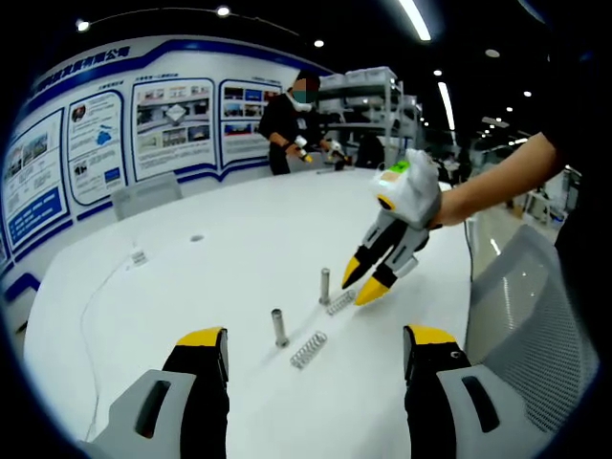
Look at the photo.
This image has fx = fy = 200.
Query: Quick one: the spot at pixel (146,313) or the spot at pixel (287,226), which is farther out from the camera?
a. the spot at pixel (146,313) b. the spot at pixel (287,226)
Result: b
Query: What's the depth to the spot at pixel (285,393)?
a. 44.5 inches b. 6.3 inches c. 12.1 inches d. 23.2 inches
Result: b
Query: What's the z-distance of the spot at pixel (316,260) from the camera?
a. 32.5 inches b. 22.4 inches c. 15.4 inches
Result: c
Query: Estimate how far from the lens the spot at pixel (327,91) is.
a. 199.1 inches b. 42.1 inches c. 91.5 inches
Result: c
